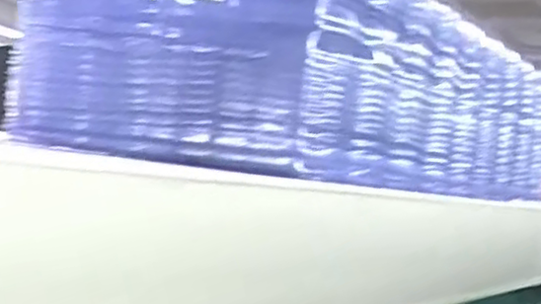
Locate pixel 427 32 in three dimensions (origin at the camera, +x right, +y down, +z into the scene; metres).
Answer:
(0.081, -0.062, 0.376)

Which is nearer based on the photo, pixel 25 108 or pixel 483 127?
pixel 25 108

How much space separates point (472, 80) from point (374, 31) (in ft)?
0.419

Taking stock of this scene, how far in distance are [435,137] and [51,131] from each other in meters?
0.210

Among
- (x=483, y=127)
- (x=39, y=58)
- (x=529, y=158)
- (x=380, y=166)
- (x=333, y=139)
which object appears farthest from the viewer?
(x=529, y=158)

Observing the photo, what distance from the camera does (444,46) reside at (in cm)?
39.6

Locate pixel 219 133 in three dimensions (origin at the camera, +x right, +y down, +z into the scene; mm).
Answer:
(-23, -8, 323)

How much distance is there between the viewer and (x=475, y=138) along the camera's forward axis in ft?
1.477

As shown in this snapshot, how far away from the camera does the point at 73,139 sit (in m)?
0.377

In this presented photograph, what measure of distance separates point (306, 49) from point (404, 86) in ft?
0.242

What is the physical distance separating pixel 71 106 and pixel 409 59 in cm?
17.7

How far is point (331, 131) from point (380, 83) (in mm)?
48

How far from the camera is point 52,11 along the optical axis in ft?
1.270

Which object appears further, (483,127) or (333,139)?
(483,127)

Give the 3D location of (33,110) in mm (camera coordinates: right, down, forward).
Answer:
(-132, -23, 391)

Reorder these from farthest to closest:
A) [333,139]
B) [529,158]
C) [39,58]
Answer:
[529,158] > [39,58] > [333,139]

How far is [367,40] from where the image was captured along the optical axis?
0.324 meters

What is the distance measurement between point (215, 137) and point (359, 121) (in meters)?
0.065

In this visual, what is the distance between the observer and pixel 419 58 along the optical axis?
36.8 centimetres

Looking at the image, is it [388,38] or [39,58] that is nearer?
[388,38]

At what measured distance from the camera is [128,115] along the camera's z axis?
0.356 m

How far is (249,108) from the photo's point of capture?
1.037 feet

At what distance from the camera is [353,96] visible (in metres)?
0.314
